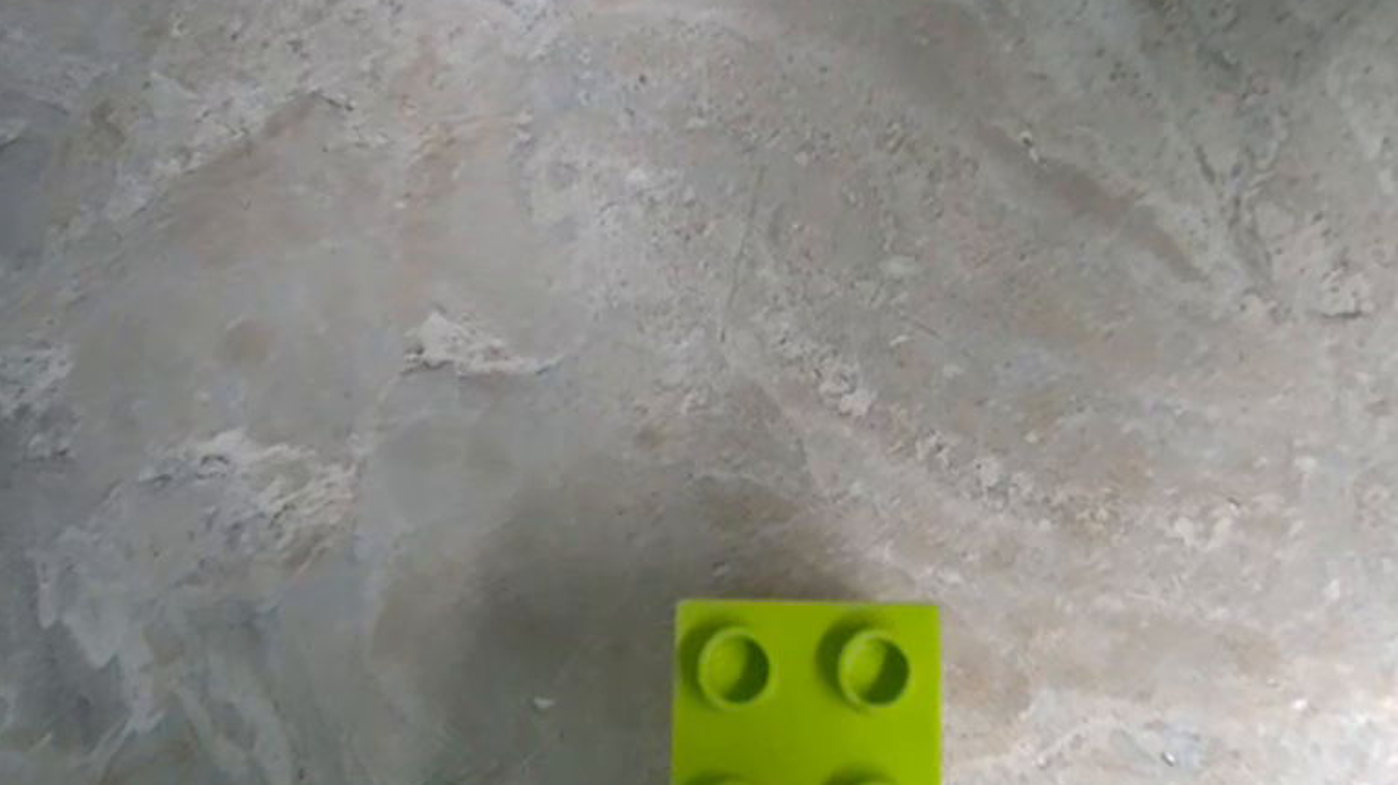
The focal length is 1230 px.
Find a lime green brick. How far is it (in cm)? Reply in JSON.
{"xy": [798, 687], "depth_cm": 16.1}
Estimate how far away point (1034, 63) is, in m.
0.216
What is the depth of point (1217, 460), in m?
0.206
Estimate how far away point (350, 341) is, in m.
0.201
